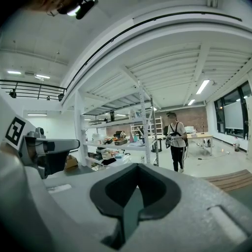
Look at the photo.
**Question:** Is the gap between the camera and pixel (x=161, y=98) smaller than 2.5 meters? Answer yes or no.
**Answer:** No.

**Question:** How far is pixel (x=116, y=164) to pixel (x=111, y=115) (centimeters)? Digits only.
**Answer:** 96.8

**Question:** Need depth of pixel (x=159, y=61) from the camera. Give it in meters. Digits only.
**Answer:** 1.370

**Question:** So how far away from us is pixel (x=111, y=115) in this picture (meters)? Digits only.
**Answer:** 1.318

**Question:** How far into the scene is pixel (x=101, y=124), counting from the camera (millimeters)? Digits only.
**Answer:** 1462

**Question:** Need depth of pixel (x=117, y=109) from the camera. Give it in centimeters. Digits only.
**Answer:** 192.8

